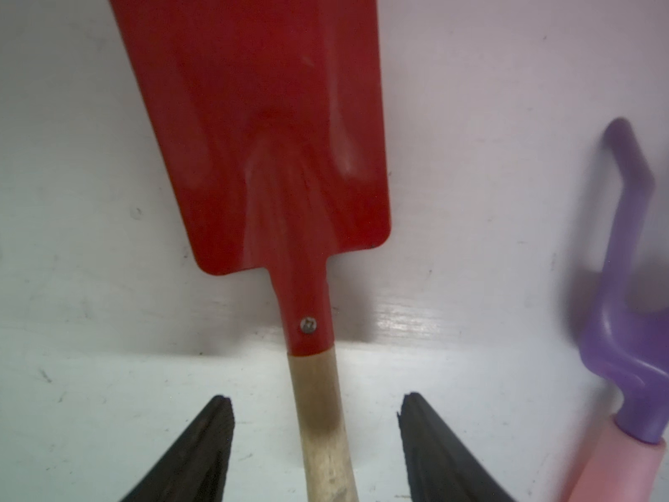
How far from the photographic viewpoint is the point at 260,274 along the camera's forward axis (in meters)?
0.103

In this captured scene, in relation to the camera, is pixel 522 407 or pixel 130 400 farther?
pixel 522 407

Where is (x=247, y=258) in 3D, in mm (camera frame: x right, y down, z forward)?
(-28, 2, 88)

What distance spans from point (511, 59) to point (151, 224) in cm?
12.6

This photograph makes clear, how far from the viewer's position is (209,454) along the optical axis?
7.2 centimetres

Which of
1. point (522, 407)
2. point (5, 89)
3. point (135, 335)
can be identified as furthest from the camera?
point (522, 407)

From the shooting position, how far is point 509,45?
0.089 metres

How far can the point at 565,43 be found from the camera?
0.090 m

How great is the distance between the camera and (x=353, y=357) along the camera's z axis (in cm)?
11.7

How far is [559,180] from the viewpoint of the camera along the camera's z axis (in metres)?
0.102

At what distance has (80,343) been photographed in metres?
0.102

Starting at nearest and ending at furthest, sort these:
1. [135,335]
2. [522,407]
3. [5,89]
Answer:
1. [5,89]
2. [135,335]
3. [522,407]

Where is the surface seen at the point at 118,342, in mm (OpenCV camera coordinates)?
(-83, 33, 104)

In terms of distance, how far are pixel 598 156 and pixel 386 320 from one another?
9.0cm

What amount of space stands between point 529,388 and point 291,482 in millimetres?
115

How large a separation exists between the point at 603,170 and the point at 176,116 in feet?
0.456

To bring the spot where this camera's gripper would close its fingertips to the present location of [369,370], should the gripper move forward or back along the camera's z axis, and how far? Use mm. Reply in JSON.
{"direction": "forward", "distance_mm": 24}

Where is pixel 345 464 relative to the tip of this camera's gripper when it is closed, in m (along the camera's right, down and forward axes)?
(0.009, 0.019, 0.001)

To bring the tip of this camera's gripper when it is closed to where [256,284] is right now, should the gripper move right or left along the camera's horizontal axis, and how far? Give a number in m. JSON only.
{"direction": "left", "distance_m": 0.024}

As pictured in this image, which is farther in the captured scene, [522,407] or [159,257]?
[522,407]

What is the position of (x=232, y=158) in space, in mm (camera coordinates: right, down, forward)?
(-29, -25, 78)

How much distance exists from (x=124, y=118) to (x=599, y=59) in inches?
5.87

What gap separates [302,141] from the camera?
79 mm

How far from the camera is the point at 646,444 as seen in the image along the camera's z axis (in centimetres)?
12.1

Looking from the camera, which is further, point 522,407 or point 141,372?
point 522,407

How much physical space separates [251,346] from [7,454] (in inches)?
4.47

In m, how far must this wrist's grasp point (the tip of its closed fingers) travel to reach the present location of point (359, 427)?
0.044
